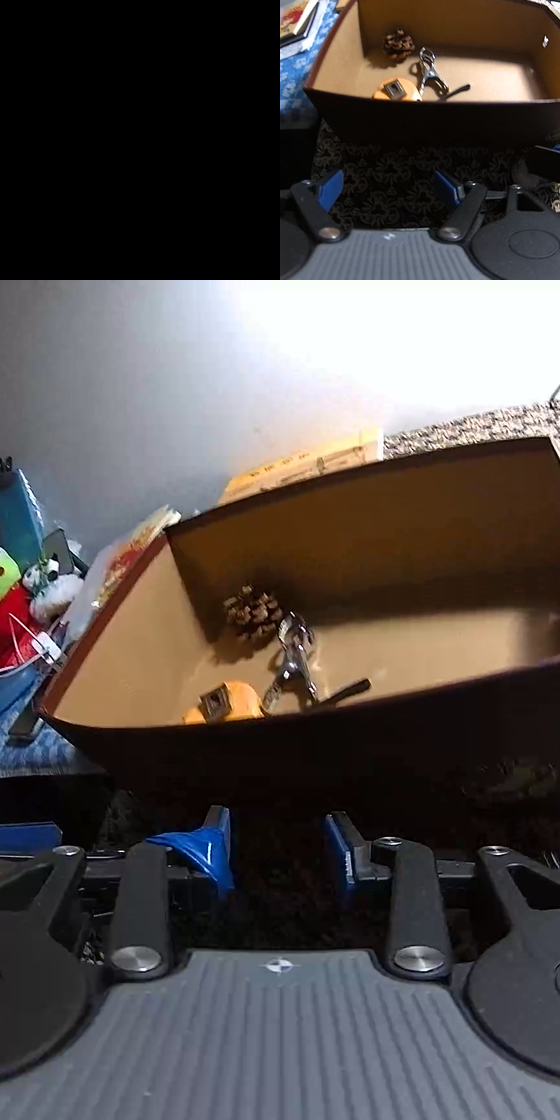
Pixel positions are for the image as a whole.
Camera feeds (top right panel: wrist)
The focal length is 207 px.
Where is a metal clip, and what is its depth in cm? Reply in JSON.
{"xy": [428, 71], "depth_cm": 28.4}
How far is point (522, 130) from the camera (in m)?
0.172
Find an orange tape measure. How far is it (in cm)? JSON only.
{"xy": [397, 89], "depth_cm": 26.4}
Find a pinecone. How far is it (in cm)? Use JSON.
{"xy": [398, 45], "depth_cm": 29.6}
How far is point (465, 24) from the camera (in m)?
0.294
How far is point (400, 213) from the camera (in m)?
0.205
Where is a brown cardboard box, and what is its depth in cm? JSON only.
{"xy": [439, 118], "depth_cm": 16.6}
